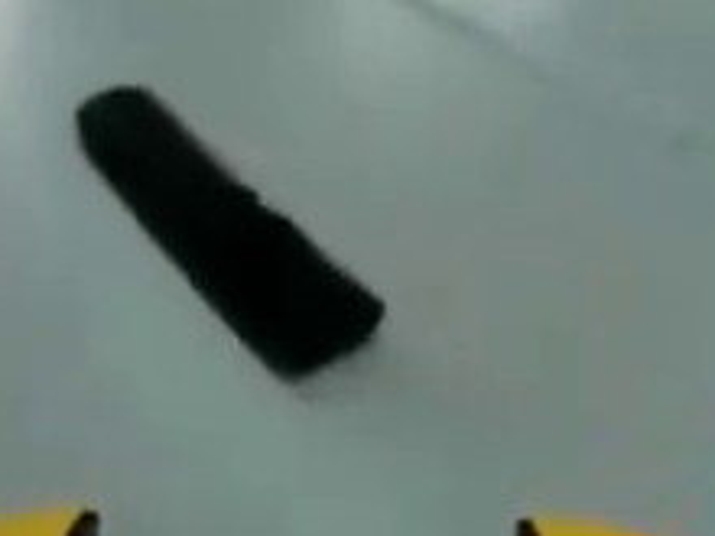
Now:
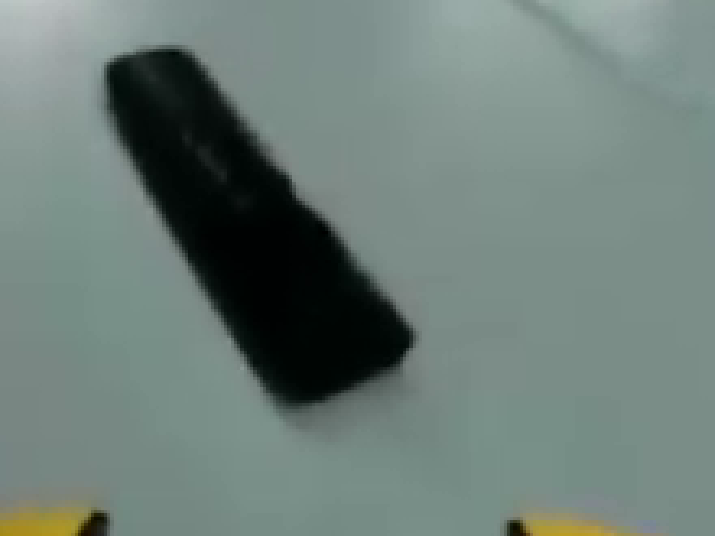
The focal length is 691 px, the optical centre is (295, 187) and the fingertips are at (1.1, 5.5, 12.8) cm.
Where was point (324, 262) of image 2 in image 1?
[295, 255]
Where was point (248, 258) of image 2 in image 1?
[228, 257]
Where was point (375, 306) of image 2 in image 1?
[346, 288]
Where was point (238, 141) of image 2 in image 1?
[202, 161]
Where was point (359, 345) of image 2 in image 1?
[338, 322]
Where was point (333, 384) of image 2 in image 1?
[322, 356]
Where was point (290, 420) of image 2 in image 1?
[288, 393]
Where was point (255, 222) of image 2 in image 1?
[229, 228]
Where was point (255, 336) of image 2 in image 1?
[245, 320]
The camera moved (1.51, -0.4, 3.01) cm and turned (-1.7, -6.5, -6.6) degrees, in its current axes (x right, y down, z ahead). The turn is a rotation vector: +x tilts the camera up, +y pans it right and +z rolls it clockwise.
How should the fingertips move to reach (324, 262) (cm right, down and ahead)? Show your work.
Match in image 1: (295, 255)
Lens distortion: small
With the camera's turn undone = (295, 255) rotated by (1.7, 6.5, 6.6) degrees = (367, 239)
Shift in x = 367 - 324 = 43 px
Pixels from centre = 367 - 295 = 72 px
Depth = (focal length × move right - pixels from centre × move ahead) / shift = (691 × 1.51 - 72 × 3.01) / 43 = (1043.41 - 216.72) / 43 = 826.69 / 43 = 19.2 cm
Right of the camera = (x - centre x) × depth / focal length = (324 - 295) × 19.2 / 691 = 0.8 cm
Down from the camera = (y - centre y) × depth / focal length = (262 - 187) × 19.2 / 691 = 2.1 cm
From the fingertips = (right, down, depth) - fingertips = (0.8, 2.1, 19.2) - (1.1, 5.5, 12.8) = (-0.3, -3.4, 6.4) cm
Would the fingertips close on that exact spot? no
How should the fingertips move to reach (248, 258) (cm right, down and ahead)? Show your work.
Match in image 1: (228, 257)
Lens distortion: small
With the camera's turn undone = (228, 257) rotated by (1.7, 6.5, 6.6) degrees = (300, 232)
Shift in x = 300 - 248 = 52 px
Pixels from centre = 300 - 295 = 5 px
Depth = (focal length × move right - pixels from centre × move ahead) / shift = (691 × 1.51 - 5 × 3.01) / 52 = (1043.41 - 15.05) / 52 = 1028.36 / 52 = 19.8 cm
Right of the camera = (x - centre x) × depth / focal length = (248 - 295) × 19.8 / 691 = -1.3 cm
Down from the camera = (y - centre y) × depth / focal length = (258 - 187) × 19.8 / 691 = 2.0 cm
From the fingertips = (right, down, depth) - fingertips = (-1.3, 2.0, 19.8) - (1.1, 5.5, 12.8) = (-2.4, -3.5, 7.0) cm
Would the fingertips close on that exact spot? no
